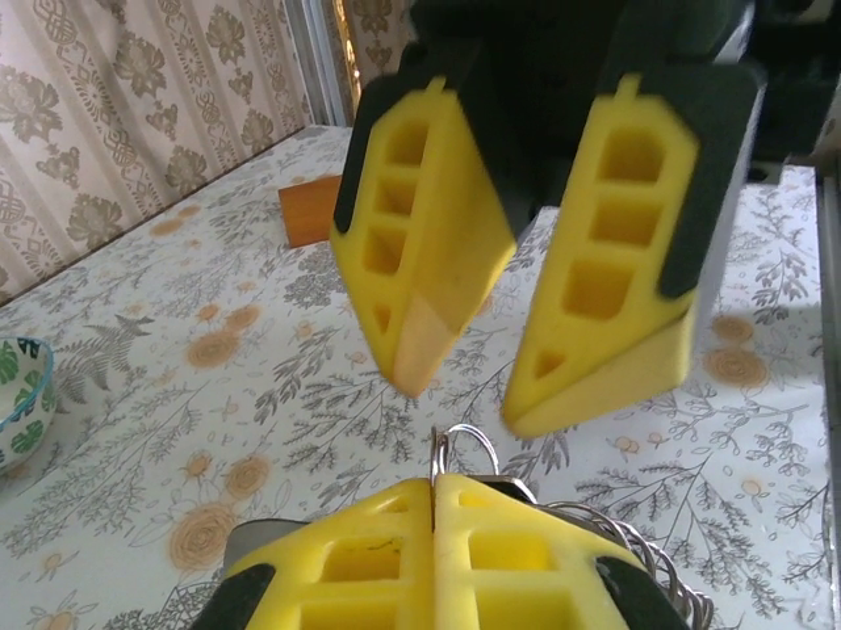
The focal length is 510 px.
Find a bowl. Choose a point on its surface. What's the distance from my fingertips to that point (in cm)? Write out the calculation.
Where the fingertips would meet: pixel (434, 503), depth ≈ 9.4 cm
Bowl: pixel (19, 379), depth ≈ 38.4 cm
Ahead = object depth - fingertip depth = 38.4 - 9.4 = 29.0 cm
Right of the fingertips ≈ -31.0 cm
Down from the fingertips ≈ 1.4 cm
Total distance = √(ahead² + right² + down²) = √(29.0² + (-31.0)² + 1.4²) = 42.5 cm
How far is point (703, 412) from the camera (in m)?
0.325
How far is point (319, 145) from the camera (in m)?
0.773
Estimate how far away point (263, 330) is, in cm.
44.1
